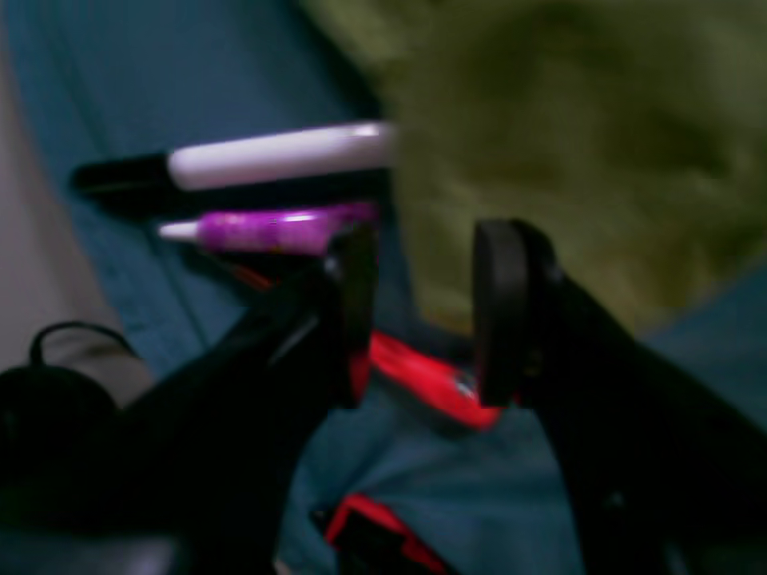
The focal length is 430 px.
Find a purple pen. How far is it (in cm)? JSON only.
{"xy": [270, 228], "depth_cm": 17.1}
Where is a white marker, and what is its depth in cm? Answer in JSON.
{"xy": [277, 156], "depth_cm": 16.6}
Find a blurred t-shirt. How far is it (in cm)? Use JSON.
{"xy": [637, 120], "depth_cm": 12.8}
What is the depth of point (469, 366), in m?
0.18
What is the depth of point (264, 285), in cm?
18.0
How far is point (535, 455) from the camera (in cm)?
19.1
